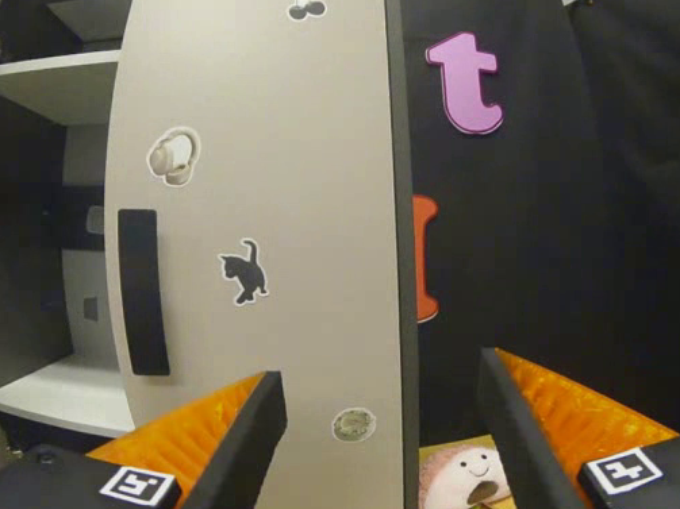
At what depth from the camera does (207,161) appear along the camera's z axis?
0.387 m

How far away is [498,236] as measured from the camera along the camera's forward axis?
1097mm

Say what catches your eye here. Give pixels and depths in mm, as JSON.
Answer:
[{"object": "small pink plush toy", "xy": [463, 482], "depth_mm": 757}]

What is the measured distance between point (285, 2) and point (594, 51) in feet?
3.920

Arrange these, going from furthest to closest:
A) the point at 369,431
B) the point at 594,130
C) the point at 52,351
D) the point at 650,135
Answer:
the point at 594,130 > the point at 650,135 > the point at 52,351 > the point at 369,431

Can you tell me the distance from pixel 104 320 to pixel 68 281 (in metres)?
0.109

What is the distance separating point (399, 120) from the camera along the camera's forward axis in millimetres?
422

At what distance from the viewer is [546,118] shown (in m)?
1.098

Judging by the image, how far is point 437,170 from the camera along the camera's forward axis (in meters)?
1.068

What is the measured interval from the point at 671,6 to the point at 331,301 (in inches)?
47.25

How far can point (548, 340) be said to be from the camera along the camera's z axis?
113.0 centimetres

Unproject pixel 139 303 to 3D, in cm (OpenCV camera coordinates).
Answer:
(-18.3, 5.7, 36.8)

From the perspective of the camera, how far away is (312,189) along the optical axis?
0.409 m

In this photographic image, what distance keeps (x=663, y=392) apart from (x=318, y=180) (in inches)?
48.55

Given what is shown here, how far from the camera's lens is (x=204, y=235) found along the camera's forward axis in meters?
0.391

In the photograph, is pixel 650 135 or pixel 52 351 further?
pixel 650 135

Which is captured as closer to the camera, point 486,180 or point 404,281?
point 404,281

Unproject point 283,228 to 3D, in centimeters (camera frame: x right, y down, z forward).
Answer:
(-5.4, -2.7, 40.5)
